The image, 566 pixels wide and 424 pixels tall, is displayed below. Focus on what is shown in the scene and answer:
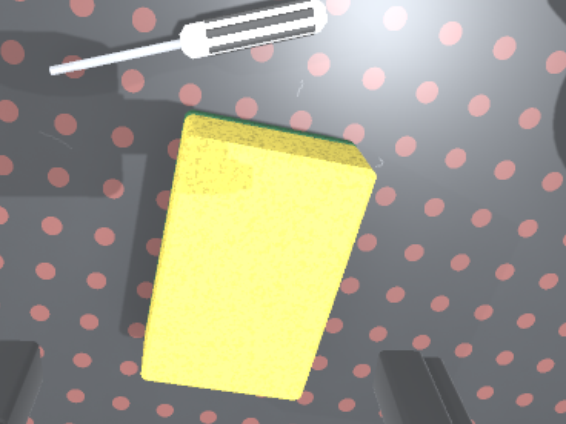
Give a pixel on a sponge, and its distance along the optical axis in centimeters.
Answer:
[251, 254], 26.2 centimeters

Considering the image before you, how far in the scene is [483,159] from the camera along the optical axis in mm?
301

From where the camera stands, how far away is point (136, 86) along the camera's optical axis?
0.877ft

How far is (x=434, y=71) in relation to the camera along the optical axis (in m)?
0.282

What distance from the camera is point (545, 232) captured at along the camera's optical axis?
1.053 feet

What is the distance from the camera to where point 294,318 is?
0.909 feet

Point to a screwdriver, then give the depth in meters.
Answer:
(228,33), 0.251 meters

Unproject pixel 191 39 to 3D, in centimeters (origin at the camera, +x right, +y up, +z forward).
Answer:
(-3.5, 6.4, 25.1)

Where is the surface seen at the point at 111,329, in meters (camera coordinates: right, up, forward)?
(-0.085, -0.058, 0.312)

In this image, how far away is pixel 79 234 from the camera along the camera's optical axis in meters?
0.290

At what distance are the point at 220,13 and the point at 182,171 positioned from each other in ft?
0.212

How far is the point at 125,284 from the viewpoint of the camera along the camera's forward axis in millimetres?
303

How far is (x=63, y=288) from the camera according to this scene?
0.982 feet
